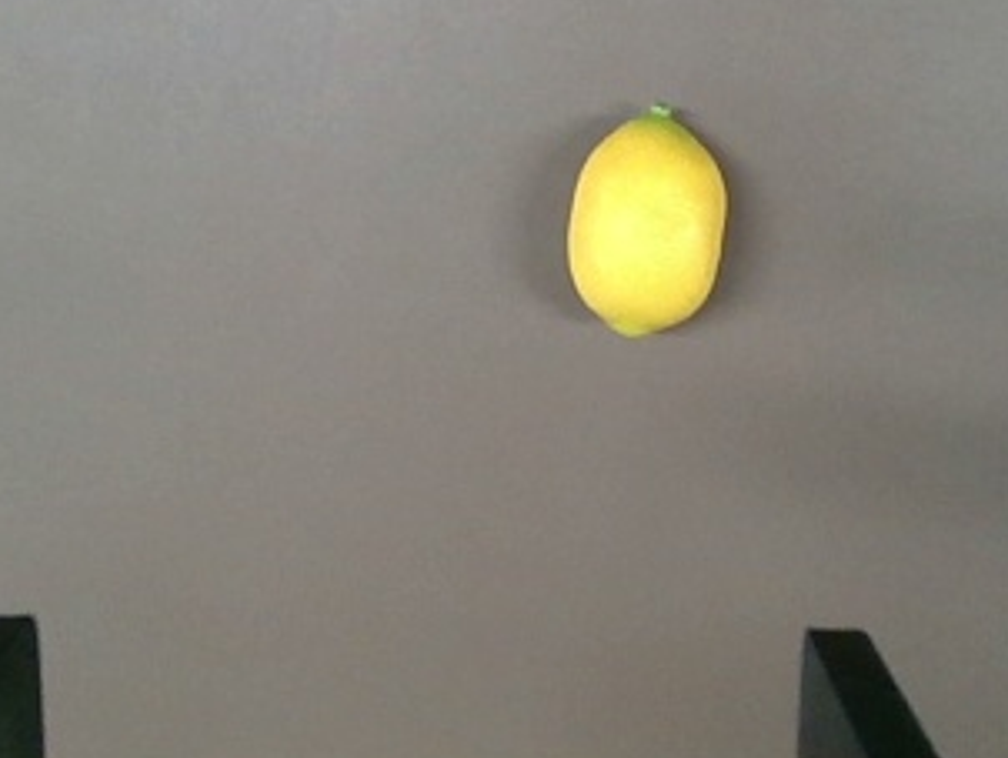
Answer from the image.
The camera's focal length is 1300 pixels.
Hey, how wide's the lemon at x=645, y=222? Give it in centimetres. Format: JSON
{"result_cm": 6.1}
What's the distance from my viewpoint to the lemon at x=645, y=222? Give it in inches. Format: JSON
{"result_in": 19.9}
